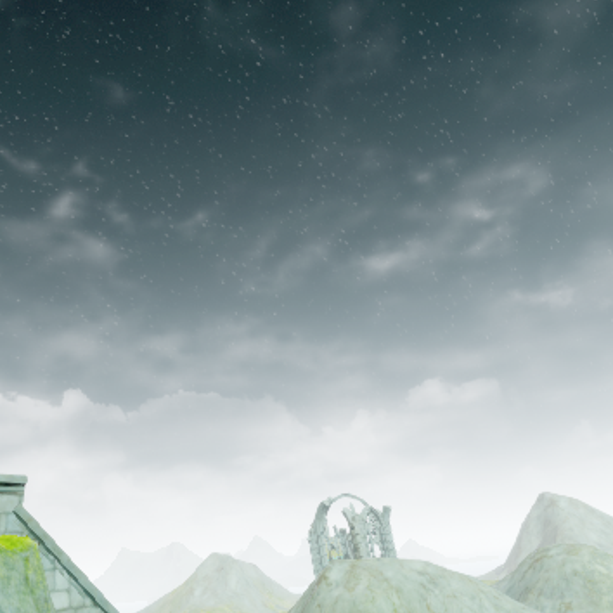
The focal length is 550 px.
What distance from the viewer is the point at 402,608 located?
111ft

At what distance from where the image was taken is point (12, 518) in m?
10.6

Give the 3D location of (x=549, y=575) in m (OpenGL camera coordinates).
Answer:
(16.18, -18.74, -41.48)

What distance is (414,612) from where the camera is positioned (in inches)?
1338

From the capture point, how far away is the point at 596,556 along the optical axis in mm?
41715

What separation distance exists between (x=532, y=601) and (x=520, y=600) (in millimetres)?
1032

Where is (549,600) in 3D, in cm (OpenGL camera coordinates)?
(1564, -1974, -4008)

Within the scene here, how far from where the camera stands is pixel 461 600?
3485 cm

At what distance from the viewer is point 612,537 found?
3205 inches

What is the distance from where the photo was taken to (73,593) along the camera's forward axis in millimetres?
10979

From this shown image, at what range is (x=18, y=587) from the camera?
5393mm

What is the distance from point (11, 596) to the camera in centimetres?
520

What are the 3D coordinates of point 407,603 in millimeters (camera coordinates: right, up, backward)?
(5589, -17794, -34316)
